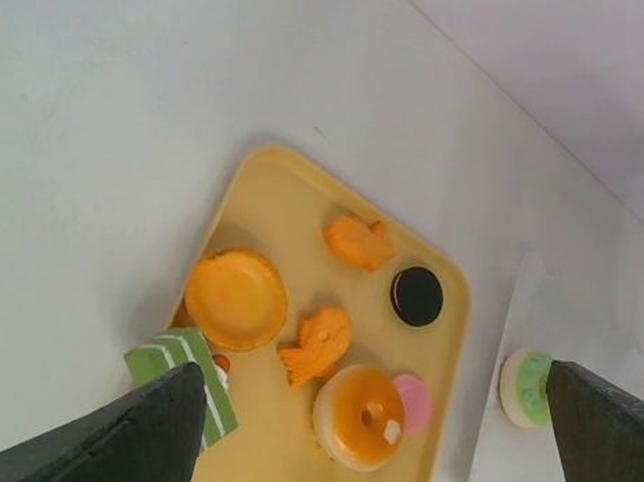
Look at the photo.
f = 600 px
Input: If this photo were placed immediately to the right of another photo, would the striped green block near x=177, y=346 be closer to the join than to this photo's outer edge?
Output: yes
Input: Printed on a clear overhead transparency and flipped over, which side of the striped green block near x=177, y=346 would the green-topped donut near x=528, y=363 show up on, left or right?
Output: left
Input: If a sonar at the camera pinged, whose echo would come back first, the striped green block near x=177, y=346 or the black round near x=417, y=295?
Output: the striped green block
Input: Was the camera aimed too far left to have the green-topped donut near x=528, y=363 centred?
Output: yes
